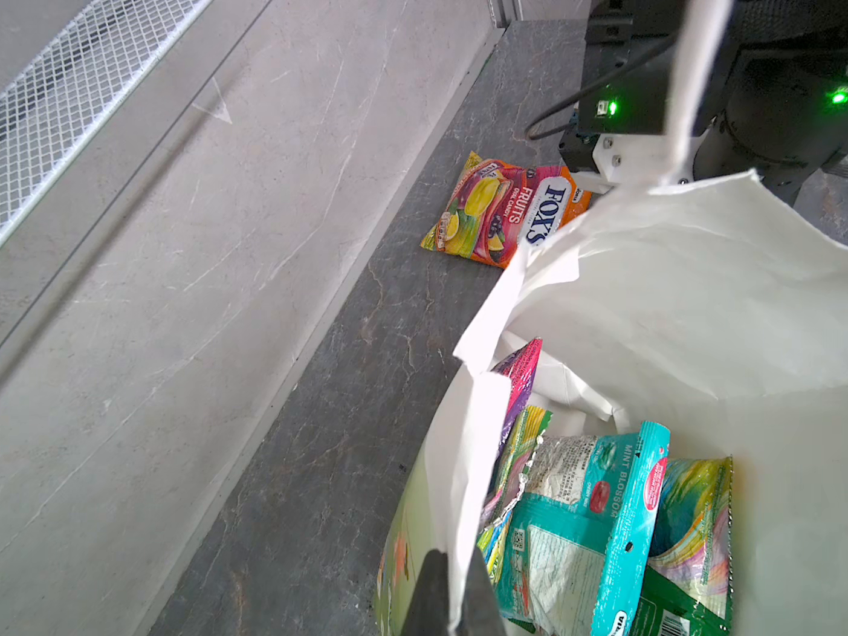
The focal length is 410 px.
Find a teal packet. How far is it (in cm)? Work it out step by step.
Location: (585, 509)
Endpoints: (508, 540), (644, 569)
Span in pixels = sqrt((644 - 508)^2 + (569 - 540)^2) = 139 px
Actual span ≈ 7.3 cm
Depth = focal length * actual span / span in pixels = 410 * 7.3 / 139 = 21.5 cm
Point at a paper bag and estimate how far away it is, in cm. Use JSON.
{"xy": [714, 323], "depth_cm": 18.0}
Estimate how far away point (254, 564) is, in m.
0.405
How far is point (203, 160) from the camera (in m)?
0.359
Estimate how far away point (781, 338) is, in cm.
17.3
